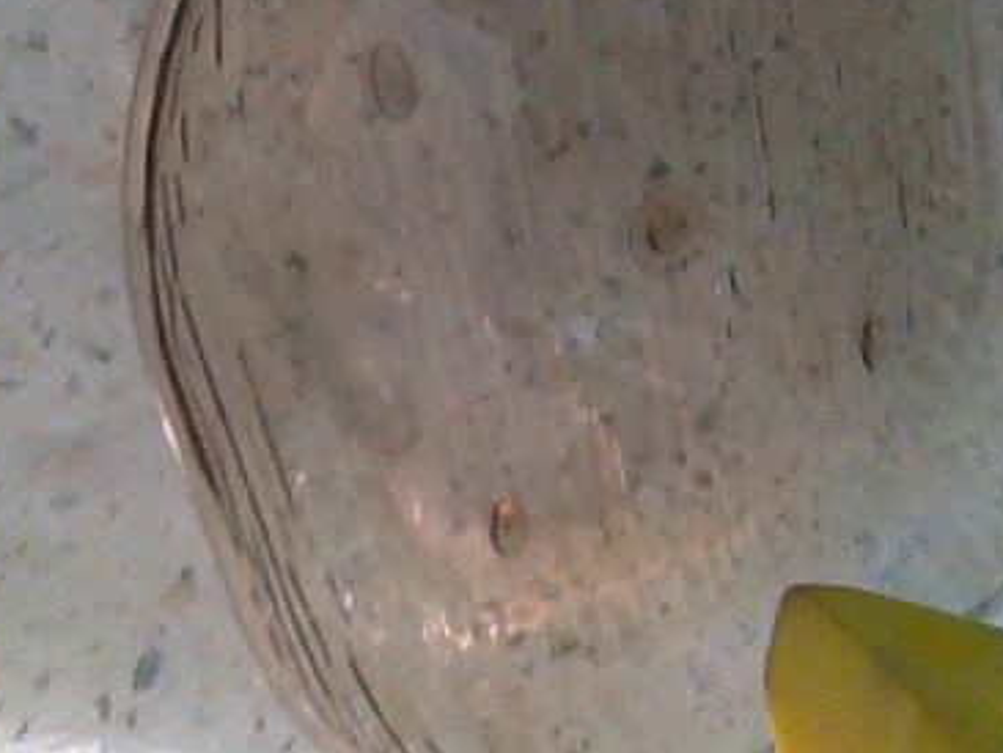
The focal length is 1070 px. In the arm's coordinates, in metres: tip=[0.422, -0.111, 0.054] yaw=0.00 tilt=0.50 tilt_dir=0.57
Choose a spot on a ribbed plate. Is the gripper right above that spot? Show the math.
Ribbed plate: at (660, 196)
Spot straight below the gripper: (235, 470)
Gap right in the picture ~ 0.059 m
Gap up in the picture ~ 0.030 m
Picture right, in the arm's axes = (cos(yaw), sin(yaw)) = (cos(0.00), sin(0.00)) = (1.000, 0.000)
Picture up, in the arm's axes = (-sin(yaw), cos(yaw)) = (0.000, 1.000)
Move = gap right * picture right + gap up * picture up = 0.059 * (1.000, 0.000) + 0.030 * (0.000, 1.000) = (0.059, 0.030) m
Goal = tip + move = (0.422, -0.111) + (0.059, 0.030) = (0.481, -0.081) m
Length of the move = sqrt(0.059**2 + 0.030**2) = 0.066 m
Lined up (within 0.02 m)? 0.066 >= 0.02, so no
